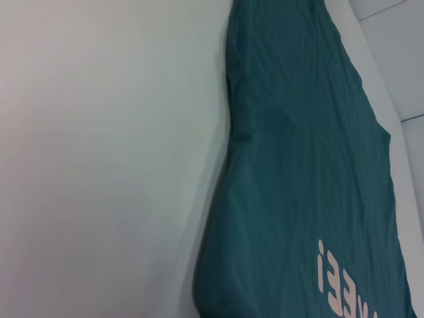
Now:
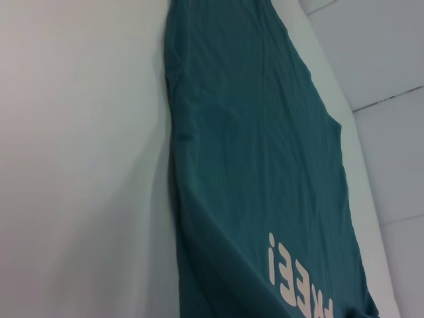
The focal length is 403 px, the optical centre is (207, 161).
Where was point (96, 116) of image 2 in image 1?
[165, 112]
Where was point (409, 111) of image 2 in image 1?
out of view
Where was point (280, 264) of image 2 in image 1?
[328, 272]
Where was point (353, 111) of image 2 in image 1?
[401, 121]
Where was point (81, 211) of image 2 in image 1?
[150, 202]
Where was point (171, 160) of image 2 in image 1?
[230, 159]
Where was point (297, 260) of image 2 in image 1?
[344, 270]
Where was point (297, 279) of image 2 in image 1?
[344, 288]
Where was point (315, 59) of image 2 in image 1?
[365, 66]
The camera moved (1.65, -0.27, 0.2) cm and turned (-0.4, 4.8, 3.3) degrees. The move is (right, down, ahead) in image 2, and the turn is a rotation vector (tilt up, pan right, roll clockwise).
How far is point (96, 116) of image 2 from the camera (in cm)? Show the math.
Same point in image 1: (165, 112)
Lens distortion: small
Corrected for the turn = (165, 112) rotated by (0.4, -4.8, -3.3) degrees = (128, 112)
Disparity in x = 128 - 96 = 32 px
Pixels from centre = 128 - 207 = -79 px
Depth = (focal length * move right - pixels from centre * move ahead) / disparity = (403 * 1.65 - (-79) * 0.2) / 32 = (664.95 - (-15.8)) / 32 = 680.75 / 32 = 21.3 cm
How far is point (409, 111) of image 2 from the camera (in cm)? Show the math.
Same point in image 1: out of view, so can't triangulate
Depth ≈ 110.5 cm
